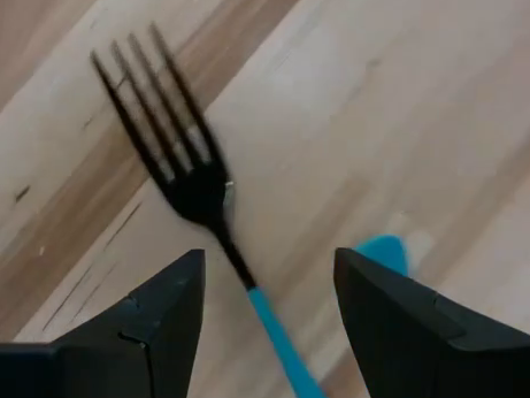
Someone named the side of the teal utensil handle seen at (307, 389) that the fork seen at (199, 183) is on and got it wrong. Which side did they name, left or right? right
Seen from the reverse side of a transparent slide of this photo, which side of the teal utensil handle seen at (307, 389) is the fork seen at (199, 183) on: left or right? right
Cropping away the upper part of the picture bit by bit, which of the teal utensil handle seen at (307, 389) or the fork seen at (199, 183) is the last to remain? the teal utensil handle
